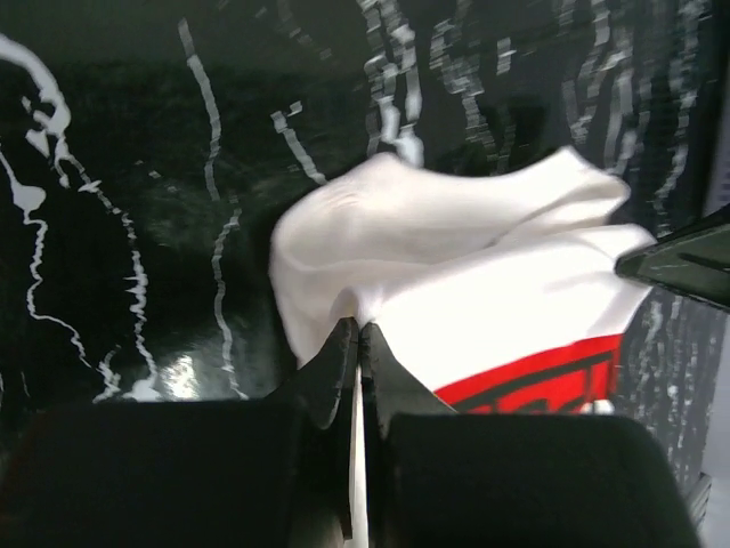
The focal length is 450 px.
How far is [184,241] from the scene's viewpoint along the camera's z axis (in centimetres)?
14.7

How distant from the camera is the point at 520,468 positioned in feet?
0.10

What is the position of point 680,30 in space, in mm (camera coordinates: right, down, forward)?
(246, -195, 346)

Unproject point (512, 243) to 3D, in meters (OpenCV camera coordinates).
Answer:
(0.079, -0.019, 0.240)

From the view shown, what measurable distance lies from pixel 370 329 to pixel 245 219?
0.06 m

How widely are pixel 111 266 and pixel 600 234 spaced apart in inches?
10.23

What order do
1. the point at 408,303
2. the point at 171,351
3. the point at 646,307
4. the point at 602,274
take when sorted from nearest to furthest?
the point at 171,351, the point at 408,303, the point at 602,274, the point at 646,307

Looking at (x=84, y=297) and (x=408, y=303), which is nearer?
(x=84, y=297)

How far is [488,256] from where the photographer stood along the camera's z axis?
213 millimetres

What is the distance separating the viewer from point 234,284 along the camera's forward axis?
0.16 metres

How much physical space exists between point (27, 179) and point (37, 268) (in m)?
0.03

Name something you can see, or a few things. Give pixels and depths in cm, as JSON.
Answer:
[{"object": "white t-shirt", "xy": [456, 263], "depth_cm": 20.2}, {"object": "bench", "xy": [137, 171], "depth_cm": 13.5}]

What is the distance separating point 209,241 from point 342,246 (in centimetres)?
5.3

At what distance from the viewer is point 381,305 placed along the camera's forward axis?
0.16 metres

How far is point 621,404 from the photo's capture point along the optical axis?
41.8 centimetres

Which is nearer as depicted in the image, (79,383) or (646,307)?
(79,383)

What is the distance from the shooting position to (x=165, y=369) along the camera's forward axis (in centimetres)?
15.1

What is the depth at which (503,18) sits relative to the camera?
0.725 feet
